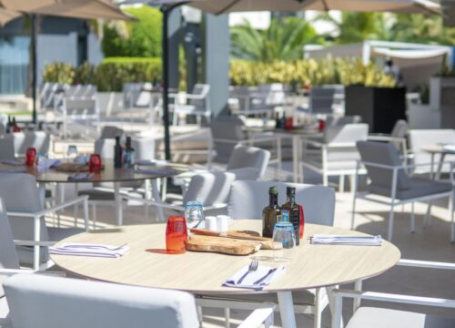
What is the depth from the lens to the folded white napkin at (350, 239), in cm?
353.5
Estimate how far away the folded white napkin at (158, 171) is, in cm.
571.1
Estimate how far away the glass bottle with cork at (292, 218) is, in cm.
358.6
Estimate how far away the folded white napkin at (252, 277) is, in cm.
294.7
